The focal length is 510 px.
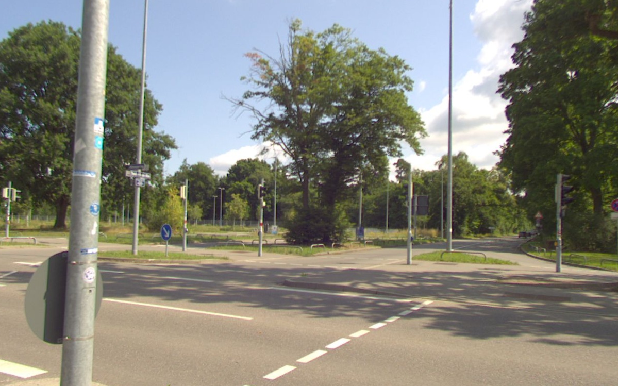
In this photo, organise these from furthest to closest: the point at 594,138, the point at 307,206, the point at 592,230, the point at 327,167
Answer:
the point at 594,138
the point at 592,230
the point at 307,206
the point at 327,167

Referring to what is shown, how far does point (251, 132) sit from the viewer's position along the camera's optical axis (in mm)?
32225

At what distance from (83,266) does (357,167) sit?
19.7 metres

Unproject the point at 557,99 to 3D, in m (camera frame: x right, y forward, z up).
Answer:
(18.75, 40.77, 6.91)

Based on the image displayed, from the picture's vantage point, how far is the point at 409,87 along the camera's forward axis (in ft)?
106

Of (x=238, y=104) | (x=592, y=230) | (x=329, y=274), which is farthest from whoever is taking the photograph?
(x=592, y=230)

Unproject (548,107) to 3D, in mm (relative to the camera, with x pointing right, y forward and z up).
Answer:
(21360, 48096, 7418)

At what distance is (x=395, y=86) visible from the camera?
1271 inches

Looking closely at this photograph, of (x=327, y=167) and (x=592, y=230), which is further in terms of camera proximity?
(x=592, y=230)

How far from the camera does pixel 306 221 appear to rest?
31591mm

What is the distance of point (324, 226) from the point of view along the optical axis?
3085cm

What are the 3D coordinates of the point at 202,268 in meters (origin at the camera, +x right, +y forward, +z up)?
(-3.54, 16.83, -2.42)

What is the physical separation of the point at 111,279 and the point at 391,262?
513 inches

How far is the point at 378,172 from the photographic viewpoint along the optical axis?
34924 millimetres

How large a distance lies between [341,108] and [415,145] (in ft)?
17.6

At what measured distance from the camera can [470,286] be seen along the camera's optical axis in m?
12.7

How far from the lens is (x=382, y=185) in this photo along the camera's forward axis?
3546 cm

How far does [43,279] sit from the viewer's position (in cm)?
1181

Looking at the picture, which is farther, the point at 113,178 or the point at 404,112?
the point at 113,178

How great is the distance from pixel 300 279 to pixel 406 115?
714 inches

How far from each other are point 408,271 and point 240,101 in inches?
865

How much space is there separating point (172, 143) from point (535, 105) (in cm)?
3377
